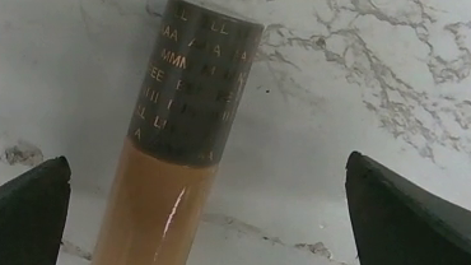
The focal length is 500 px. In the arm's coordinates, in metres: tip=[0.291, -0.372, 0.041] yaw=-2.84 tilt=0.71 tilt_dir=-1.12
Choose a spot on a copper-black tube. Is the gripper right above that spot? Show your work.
Copper-black tube: pixel (164, 207)
Where the gripper would land: (207, 167)
Gap right in the image ≈ -0.012 m
Gap up in the image ≈ -0.012 m
Image right, in the arm's axes = (cos(yaw), sin(yaw)) = (cos(-2.84), sin(-2.84)) = (-0.955, -0.297)
Image up, in the arm's axes = (-sin(yaw), cos(yaw)) = (0.297, -0.955)
Move = gap right × image right + gap up × image up = -0.012 × (-0.955, -0.297) + (-0.012) × (0.297, -0.955) = (0.008, 0.015) m
Target = tip + move = (0.291, -0.372) + (0.008, 0.015) = (0.299, -0.357) m
Length of the move = √(0.008² + 0.015²) = 0.017 m
Lined up (within 0.02 m)? 0.017 < 0.02, so yes
